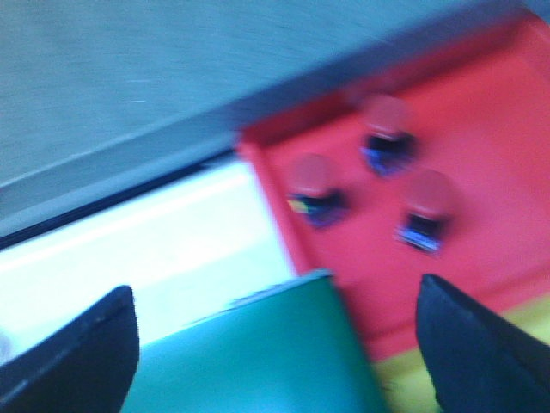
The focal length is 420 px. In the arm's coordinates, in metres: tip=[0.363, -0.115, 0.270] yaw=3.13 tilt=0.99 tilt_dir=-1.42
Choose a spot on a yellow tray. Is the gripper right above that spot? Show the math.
Yellow tray: pixel (407, 383)
Going straight down, the gripper lands at: (350, 407)
Error right in the picture ≈ 0.037 m
Error up in the picture ≈ 0.022 m
Picture right, in the arm's axes = (cos(yaw), sin(yaw)) = (cos(3.13), sin(3.13)) = (-1.000, 0.012)
Picture up, in the arm's axes = (-sin(yaw), cos(yaw)) = (-0.012, -1.000)
Move = error right × picture right + error up × picture up = 0.037 × (-1.000, 0.012) + 0.022 × (-0.012, -1.000) = (-0.037, -0.022) m
Goal = tip + move = (0.363, -0.115) + (-0.037, -0.022) = (0.326, -0.137) m
Length of the move = √((-0.037)² + (-0.022)²) = 0.043 m
Lined up (within 0.02 m)? 0.043 ≥ 0.02, so no
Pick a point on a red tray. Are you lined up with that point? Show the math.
Red tray: pixel (489, 155)
Going straight down, the gripper lands at: (350, 407)
Error right in the picture ≈ 0.146 m
Error up in the picture ≈ 0.206 m
Picture right, in the arm's axes = (cos(yaw), sin(yaw)) = (cos(3.13), sin(3.13)) = (-1.000, 0.012)
Picture up, in the arm's axes = (-sin(yaw), cos(yaw)) = (-0.012, -1.000)
Move = error right × picture right + error up × picture up = 0.146 × (-1.000, 0.012) + 0.206 × (-0.012, -1.000) = (-0.148, -0.204) m
Goal = tip + move = (0.363, -0.115) + (-0.148, -0.204) = (0.215, -0.319) m
Length of the move = √((-0.148)² + (-0.204)²) = 0.252 m
Lined up (within 0.02 m)? 0.252 ≥ 0.02, so no
